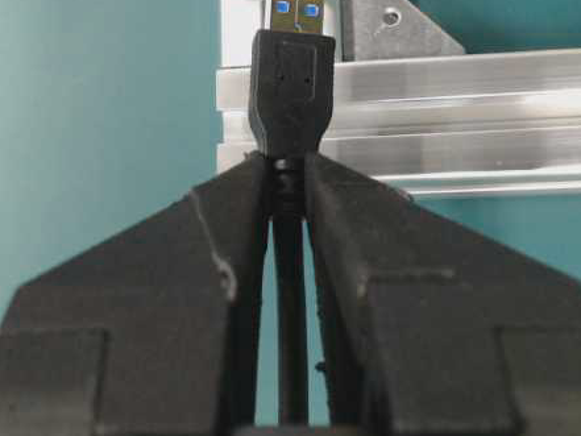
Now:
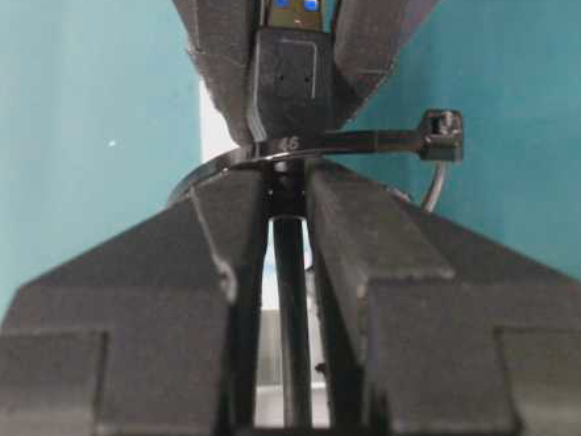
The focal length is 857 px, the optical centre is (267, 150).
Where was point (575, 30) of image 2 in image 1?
out of view
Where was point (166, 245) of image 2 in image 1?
on the gripper
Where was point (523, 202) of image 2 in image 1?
out of view
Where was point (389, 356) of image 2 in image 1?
on the gripper
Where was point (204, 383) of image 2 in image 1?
on the gripper
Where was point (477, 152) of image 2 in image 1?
out of view
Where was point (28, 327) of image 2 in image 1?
on the gripper
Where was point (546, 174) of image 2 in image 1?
out of view
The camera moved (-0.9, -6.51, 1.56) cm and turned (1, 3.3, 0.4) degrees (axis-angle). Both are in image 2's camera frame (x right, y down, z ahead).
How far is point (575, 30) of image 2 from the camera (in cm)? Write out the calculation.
In image 1: out of view, so can't triangulate
Estimated depth ~ 23.1 cm
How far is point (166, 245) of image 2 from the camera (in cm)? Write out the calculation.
In image 1: it moves with the camera, so can't triangulate
Estimated depth ~ 9.9 cm
